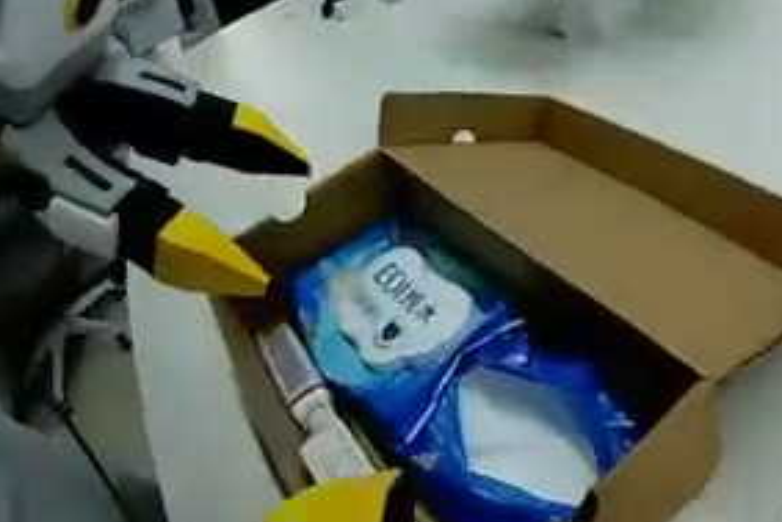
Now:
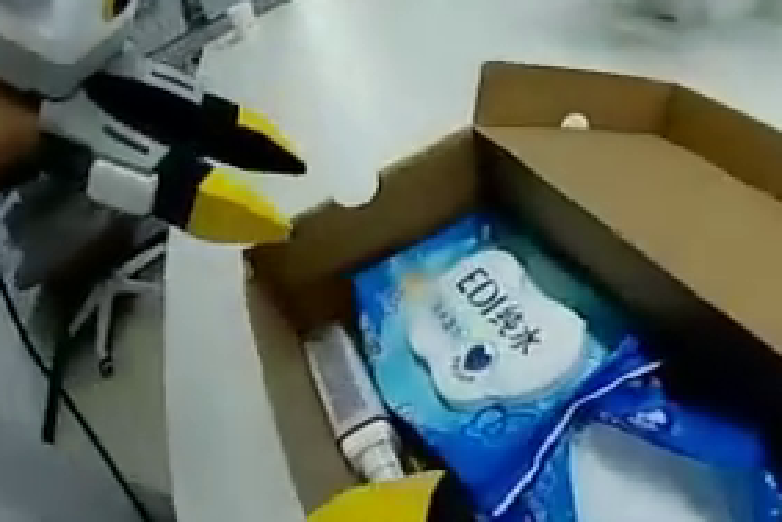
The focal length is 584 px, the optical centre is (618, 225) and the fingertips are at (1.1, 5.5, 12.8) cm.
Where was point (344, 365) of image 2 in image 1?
[289, 350]
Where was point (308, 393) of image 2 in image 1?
[263, 374]
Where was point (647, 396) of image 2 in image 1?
[516, 345]
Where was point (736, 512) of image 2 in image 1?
[578, 422]
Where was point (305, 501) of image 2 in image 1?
[268, 457]
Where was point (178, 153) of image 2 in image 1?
[145, 186]
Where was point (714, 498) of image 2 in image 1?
[561, 414]
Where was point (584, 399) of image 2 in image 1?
[467, 349]
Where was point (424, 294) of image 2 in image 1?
[349, 287]
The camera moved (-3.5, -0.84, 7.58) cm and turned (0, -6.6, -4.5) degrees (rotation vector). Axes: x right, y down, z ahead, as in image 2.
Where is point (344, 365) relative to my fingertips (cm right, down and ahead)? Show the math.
In image 1: (289, 350)
Lens distortion: large, but it mostly cancels out here
With the camera's turn undone = (289, 350) rotated by (0, 6.6, 4.5) degrees = (364, 321)
Disparity in y = 321 - 365 = -44 px
Pixels from centre = 321 - 225 = 96 px
Depth = (focal length · move down - pixels from centre · move ahead) / disparity = (584 · (-0.84) - 96 · 7.58) / (-44) = (-490.56 - 727.68) / (-44) = -1218.24 / (-44) = 27.7 cm
Right of the camera ≈ -14.4 cm
Down from the camera ≈ 7.4 cm
From the fingertips = (right, down, depth) - fingertips = (-14.4, 7.4, 27.7) - (1.1, 5.5, 12.8) = (-15.5, 1.9, 14.9) cm
Between the fingers? no
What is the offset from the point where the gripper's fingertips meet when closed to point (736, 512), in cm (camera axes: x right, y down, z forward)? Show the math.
In image 1: (578, 422)
Lens distortion: too large to triangulate
Estimated depth ≈ 17.6 cm
Right of the camera ≈ 4.0 cm
Down from the camera ≈ 9.6 cm
From the fingertips = (right, down, depth) - fingertips = (4.0, 9.6, 17.6) - (1.1, 5.5, 12.8) = (2.9, 4.1, 4.8) cm
Between the fingers? no
